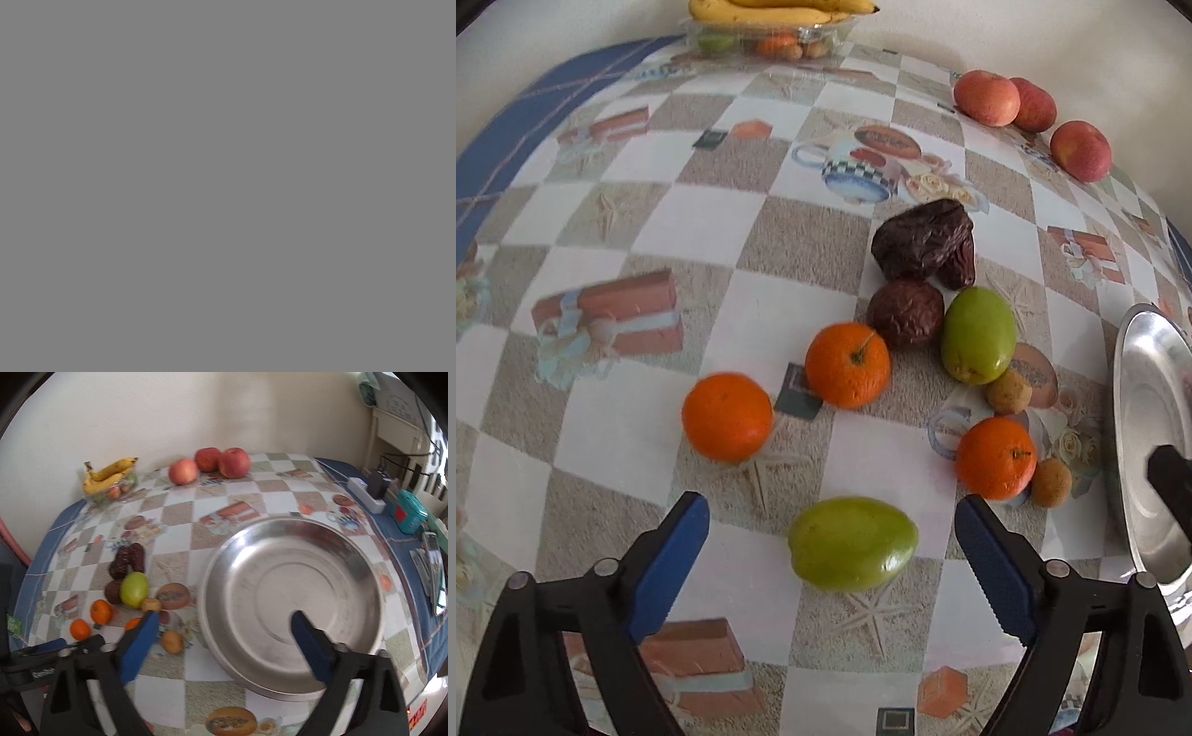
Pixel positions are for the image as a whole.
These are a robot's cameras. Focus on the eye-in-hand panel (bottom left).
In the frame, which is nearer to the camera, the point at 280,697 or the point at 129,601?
the point at 280,697

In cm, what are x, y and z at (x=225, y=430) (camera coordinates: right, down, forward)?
(0.7, -38.8, 38.4)

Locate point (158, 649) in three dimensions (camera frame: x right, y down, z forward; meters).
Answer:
(-0.076, 0.100, 0.173)

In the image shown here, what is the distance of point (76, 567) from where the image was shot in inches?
10.67

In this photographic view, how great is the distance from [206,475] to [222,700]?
17.57 inches

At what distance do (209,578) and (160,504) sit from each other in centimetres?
23.1

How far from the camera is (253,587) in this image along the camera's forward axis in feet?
0.68

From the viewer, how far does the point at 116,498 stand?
392 mm

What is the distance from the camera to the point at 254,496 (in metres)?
0.30

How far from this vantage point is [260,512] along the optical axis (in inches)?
10.86

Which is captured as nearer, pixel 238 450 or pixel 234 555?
pixel 234 555

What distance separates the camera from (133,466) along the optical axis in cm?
40.2

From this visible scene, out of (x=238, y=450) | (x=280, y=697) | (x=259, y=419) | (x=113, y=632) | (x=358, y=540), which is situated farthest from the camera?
(x=259, y=419)

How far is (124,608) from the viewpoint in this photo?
0.683 feet

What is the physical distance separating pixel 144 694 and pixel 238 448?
1.540 feet

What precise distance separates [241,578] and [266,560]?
44mm

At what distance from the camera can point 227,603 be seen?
19.5 centimetres

